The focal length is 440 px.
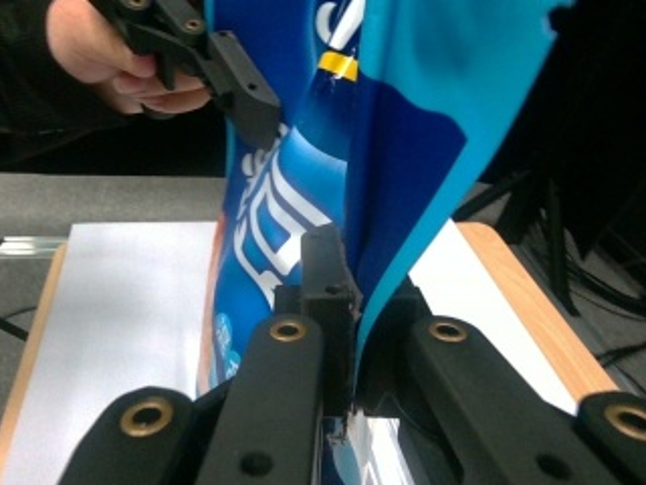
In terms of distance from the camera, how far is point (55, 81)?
0.245 metres

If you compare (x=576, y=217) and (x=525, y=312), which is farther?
(x=576, y=217)

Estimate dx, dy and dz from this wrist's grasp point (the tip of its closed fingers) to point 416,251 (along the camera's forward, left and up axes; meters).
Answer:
(-0.043, -0.012, 0.007)

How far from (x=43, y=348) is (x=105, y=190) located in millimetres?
1285

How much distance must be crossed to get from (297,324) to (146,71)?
0.185 metres

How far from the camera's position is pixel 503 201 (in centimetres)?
169.9

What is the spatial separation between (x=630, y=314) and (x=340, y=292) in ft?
5.472

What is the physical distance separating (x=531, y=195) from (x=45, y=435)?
1487 millimetres

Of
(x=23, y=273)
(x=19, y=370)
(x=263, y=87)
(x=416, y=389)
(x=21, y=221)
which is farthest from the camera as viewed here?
(x=21, y=221)

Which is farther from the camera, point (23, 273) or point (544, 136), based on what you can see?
point (544, 136)

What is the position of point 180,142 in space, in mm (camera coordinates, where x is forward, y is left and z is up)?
(1283, 426, 298)

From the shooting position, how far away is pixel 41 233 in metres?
1.334

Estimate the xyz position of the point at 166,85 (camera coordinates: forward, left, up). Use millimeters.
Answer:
(219, 80, 80)

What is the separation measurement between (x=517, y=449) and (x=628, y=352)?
1552 millimetres

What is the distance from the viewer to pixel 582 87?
1.252m

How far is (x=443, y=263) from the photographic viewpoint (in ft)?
1.834

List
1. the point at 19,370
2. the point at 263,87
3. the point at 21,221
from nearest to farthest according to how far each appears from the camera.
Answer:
1. the point at 263,87
2. the point at 19,370
3. the point at 21,221

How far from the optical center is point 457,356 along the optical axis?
0.069 metres

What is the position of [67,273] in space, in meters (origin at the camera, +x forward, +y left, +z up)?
(0.459, 0.278, -0.034)

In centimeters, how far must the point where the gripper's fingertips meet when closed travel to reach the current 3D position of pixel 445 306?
42.2

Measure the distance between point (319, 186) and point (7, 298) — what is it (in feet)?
4.478

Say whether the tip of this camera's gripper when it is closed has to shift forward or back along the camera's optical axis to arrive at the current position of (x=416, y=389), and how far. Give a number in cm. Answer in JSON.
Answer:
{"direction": "back", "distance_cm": 3.7}

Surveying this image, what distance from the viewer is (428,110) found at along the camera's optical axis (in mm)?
63

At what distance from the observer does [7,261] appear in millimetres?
1242

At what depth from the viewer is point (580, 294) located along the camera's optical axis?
1.462 m

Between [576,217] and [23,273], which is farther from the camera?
[576,217]

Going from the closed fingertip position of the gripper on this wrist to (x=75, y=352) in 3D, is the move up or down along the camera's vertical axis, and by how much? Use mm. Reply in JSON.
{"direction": "down", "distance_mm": 94}
